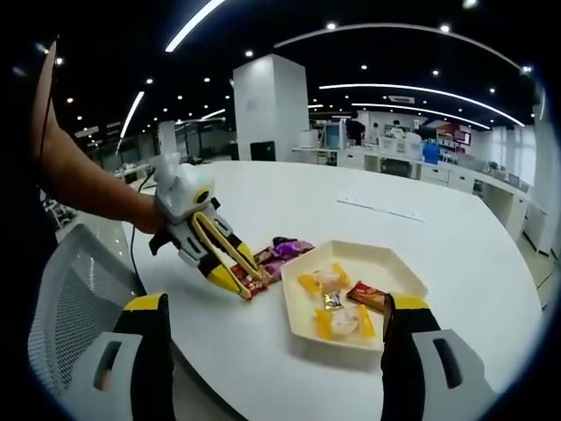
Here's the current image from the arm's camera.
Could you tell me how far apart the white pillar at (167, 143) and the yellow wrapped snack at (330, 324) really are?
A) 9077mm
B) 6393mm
B) 6393mm
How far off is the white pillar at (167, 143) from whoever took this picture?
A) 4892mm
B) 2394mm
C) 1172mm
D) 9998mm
A) 4892mm
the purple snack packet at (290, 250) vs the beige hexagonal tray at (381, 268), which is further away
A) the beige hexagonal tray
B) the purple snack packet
B) the purple snack packet
